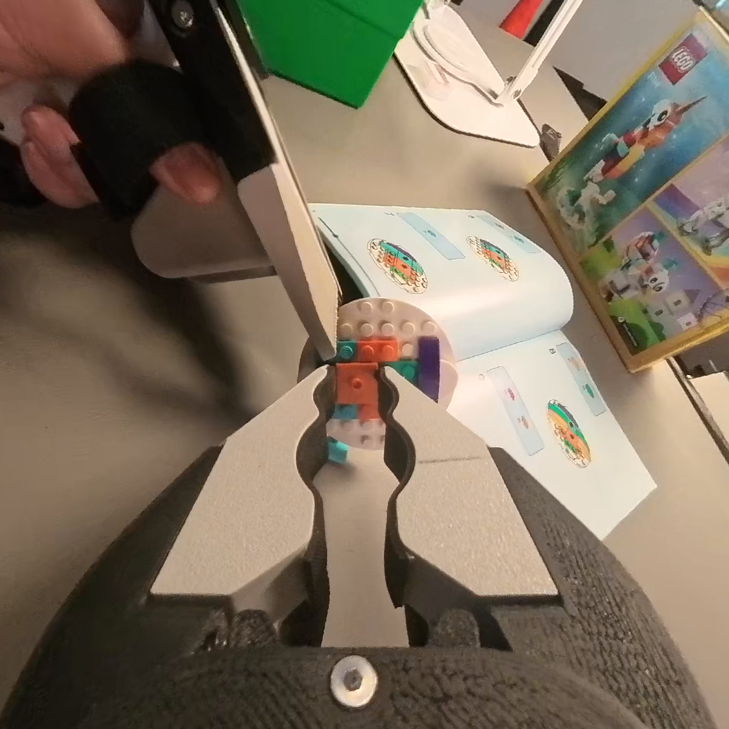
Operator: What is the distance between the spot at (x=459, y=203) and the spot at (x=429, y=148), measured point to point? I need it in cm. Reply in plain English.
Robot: Between the spot at (x=459, y=203) and the spot at (x=429, y=148), the distance is 5.8 cm.
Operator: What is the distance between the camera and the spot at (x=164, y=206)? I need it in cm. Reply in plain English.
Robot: In this image, the depth of the spot at (x=164, y=206) is roughly 13.4 cm.
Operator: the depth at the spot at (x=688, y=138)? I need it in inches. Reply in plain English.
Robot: In this image, the depth of the spot at (x=688, y=138) is roughly 11.4 in.
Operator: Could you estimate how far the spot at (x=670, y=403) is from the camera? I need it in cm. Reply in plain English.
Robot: The z-distance from the camera to the spot at (x=670, y=403) is 32.9 cm.
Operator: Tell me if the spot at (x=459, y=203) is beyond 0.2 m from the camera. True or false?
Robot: True.
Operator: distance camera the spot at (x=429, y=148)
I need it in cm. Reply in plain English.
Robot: In this image, the depth of the spot at (x=429, y=148) is roughly 34.5 cm.
